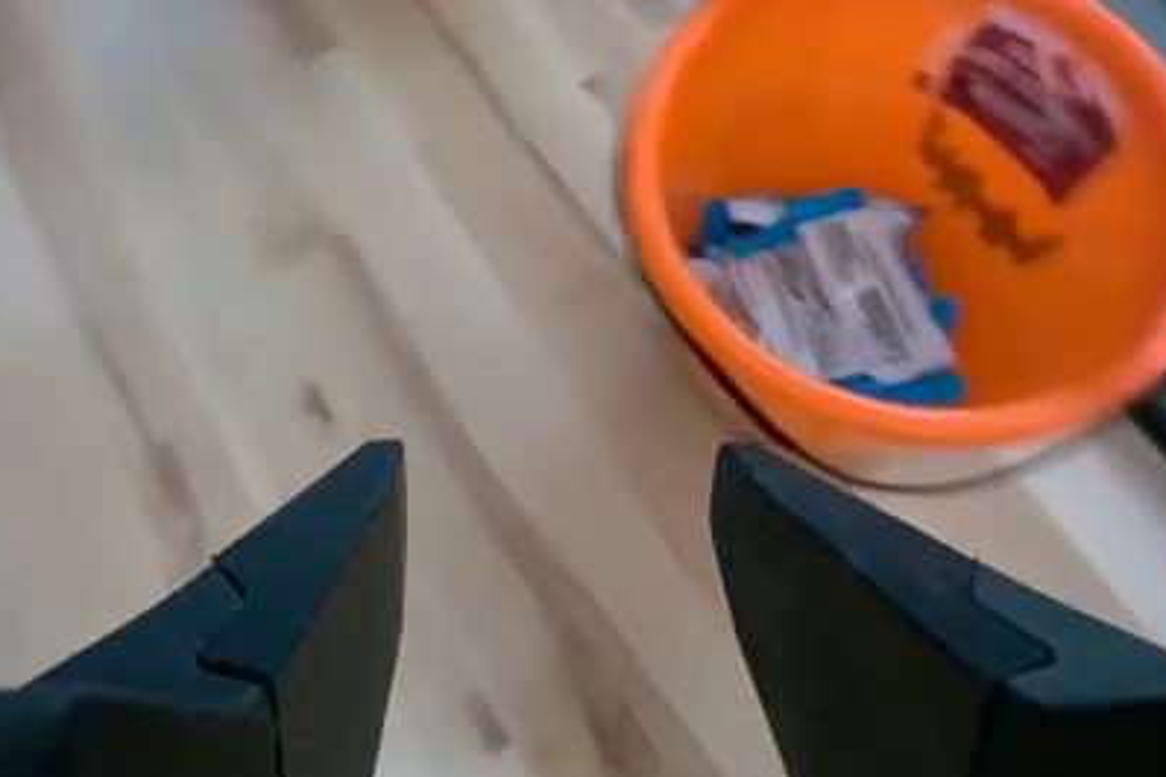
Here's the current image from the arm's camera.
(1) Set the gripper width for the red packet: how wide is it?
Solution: 0.038m
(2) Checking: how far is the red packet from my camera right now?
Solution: 0.318m
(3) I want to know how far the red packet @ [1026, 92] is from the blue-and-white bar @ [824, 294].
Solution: 0.095m
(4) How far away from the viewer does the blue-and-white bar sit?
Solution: 0.358m
